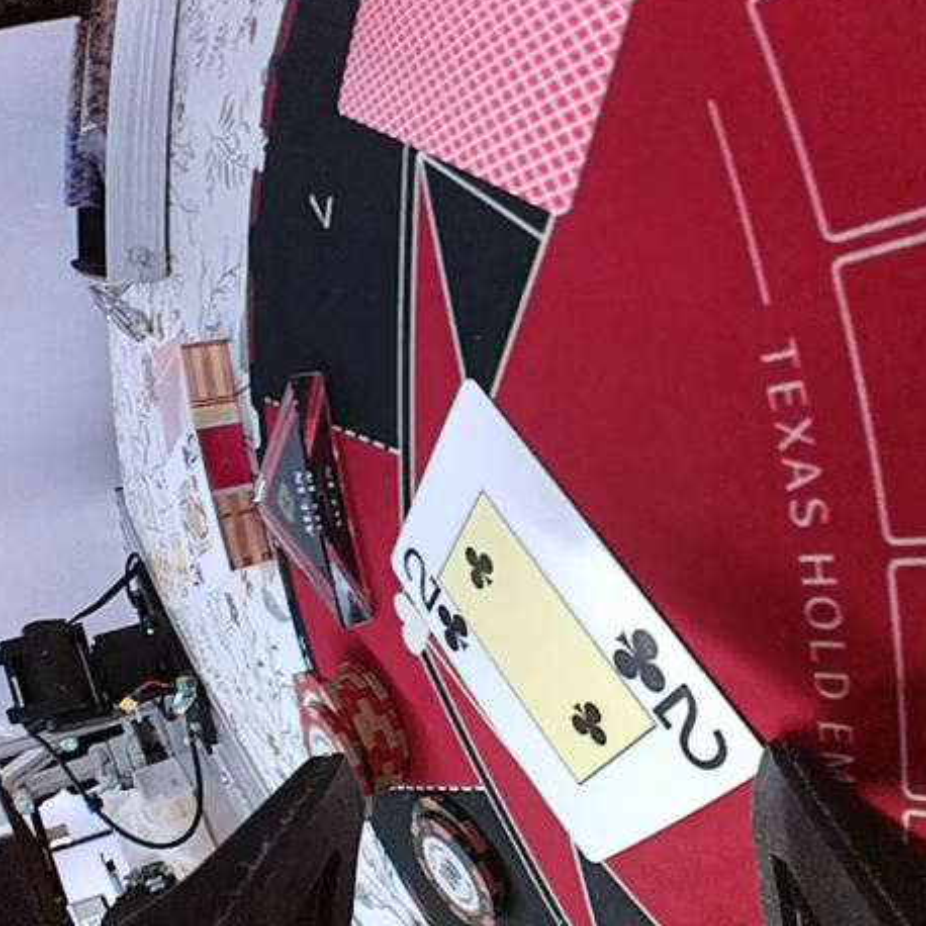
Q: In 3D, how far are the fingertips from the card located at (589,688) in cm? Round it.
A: Roughly 3 centimeters.
